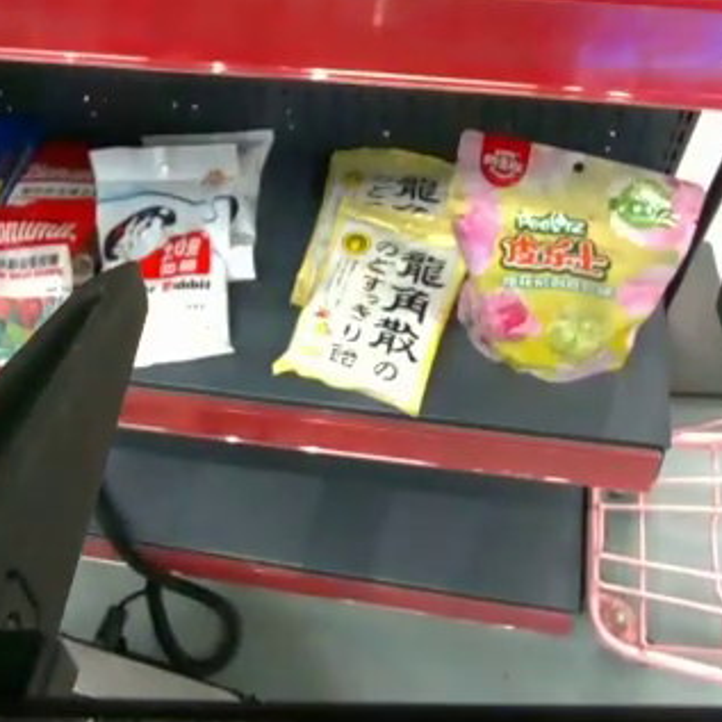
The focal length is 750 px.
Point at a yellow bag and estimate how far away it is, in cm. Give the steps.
Location: (381, 301)
Opposite edges: (316, 288), (443, 330)
Apparent size = sqrt((443 - 316)**2 + (330 - 288)**2) = 134 px
Real size ~ 12.2 cm
Distance from the camera = focal length * real size / apparent size = 750 * 12.2 / 134 = 68.3 cm
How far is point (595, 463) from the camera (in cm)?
65.0
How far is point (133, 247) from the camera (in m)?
0.699
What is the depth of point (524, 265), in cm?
57.4
